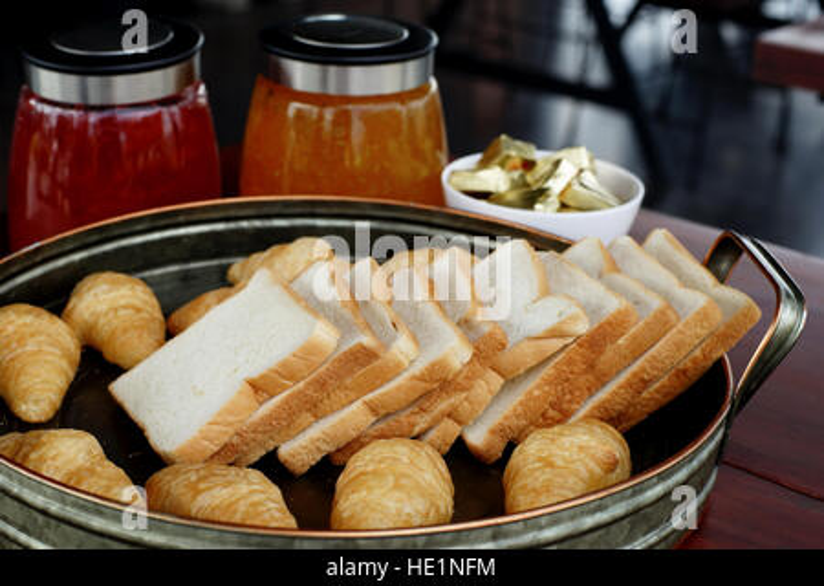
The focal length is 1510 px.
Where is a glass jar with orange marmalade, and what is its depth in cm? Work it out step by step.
Pixel: (346, 112)
Edge pixels: (248, 121), (440, 101)
Apparent size = sqrt((440 - 248)^2 + (121 - 101)^2) = 193 px
Real size: about 12.1 cm
Depth = focal length * real size / apparent size = 1510 * 12.1 / 193 = 94.7 cm
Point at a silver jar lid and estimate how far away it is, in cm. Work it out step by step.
Pixel: (348, 54)
Edge pixels: (264, 48), (433, 57)
Apparent size = sqrt((433 - 264)^2 + (57 - 48)^2) = 169 px
Real size: about 10.3 cm
Depth = focal length * real size / apparent size = 1510 * 10.3 / 169 = 92.0 cm
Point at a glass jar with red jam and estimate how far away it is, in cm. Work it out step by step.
Pixel: (108, 129)
Edge pixels: (10, 222), (202, 41)
Apparent size = sqrt((202 - 10)^2 + (222 - 41)^2) = 264 px
Real size: about 15.7 cm
Depth = focal length * real size / apparent size = 1510 * 15.7 / 264 = 89.8 cm
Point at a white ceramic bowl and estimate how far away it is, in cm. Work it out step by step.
Pixel: (566, 220)
Edge pixels: (444, 195), (638, 209)
Apparent size = sqrt((638 - 444)^2 + (209 - 195)^2) = 195 px
Real size: about 12.1 cm
Depth = focal length * real size / apparent size = 1510 * 12.1 / 195 = 93.7 cm
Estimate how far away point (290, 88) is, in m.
0.938
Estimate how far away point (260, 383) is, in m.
0.783
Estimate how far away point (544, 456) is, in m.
0.758
